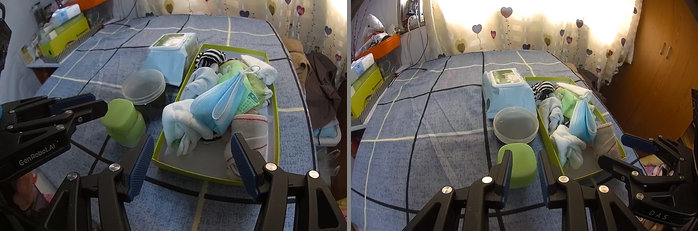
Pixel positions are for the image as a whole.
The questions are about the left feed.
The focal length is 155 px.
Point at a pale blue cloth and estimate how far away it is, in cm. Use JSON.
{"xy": [182, 124], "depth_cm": 18.6}
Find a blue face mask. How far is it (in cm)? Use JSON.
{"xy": [217, 101], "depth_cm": 18.9}
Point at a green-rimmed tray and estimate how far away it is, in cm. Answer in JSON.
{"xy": [277, 126], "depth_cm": 19.0}
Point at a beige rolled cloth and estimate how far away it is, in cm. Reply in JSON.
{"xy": [250, 126], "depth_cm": 15.9}
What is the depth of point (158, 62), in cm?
27.1
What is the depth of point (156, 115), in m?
0.246
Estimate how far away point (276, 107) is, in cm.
21.1
